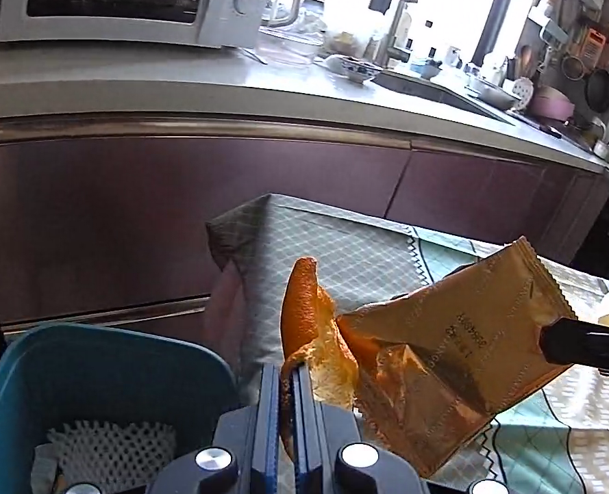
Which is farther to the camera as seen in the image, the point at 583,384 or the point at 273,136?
the point at 273,136

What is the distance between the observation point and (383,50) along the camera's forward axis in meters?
1.180

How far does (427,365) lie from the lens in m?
0.162

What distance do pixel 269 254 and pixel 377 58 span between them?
1041 mm

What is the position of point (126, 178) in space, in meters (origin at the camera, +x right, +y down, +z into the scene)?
(-0.225, -0.089, 0.498)

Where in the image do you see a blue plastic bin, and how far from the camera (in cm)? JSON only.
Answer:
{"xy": [17, 373], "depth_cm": 25.8}

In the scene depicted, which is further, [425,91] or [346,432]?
[425,91]

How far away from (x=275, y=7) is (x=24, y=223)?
0.800 m

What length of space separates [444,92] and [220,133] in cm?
107.4

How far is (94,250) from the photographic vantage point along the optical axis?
53.3cm

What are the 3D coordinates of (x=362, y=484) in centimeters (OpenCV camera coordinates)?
(1.2, 4.5, 7.1)

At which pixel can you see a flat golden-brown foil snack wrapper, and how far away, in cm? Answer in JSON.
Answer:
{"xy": [449, 353], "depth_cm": 16.4}

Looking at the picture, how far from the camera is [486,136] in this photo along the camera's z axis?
0.874m

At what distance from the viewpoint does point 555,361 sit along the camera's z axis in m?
0.156

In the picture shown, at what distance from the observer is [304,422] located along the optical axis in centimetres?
9.1

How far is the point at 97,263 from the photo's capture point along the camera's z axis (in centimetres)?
54.8

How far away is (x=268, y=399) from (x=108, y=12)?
0.645m

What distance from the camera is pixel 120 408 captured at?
318 millimetres

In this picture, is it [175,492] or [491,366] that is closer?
[175,492]
